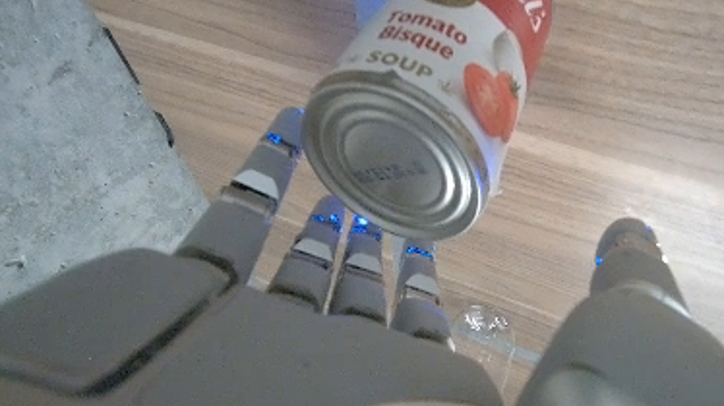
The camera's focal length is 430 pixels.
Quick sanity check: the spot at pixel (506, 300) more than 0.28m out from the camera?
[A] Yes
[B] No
[A]

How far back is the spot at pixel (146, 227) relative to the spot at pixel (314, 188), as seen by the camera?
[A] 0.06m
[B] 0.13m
[A]

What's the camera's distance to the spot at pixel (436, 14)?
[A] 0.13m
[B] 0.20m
[A]

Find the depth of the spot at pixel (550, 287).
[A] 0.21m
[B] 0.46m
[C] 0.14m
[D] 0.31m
[D]

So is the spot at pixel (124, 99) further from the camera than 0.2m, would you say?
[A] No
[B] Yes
[B]

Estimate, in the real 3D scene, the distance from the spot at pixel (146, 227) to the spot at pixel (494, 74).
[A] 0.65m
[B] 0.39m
[B]

